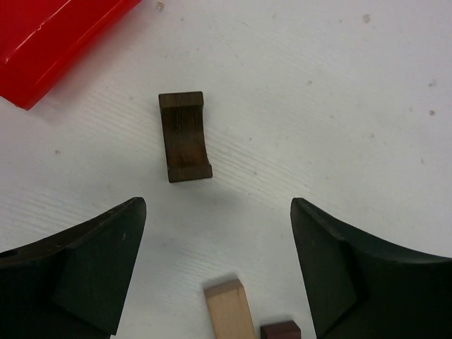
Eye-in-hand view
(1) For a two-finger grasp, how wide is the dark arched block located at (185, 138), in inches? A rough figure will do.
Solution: ~1 inch.
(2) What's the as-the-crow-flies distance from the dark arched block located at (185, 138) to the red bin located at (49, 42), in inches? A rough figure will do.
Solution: ~4 inches.
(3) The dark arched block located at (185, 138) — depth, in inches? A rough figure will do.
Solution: ~8 inches.
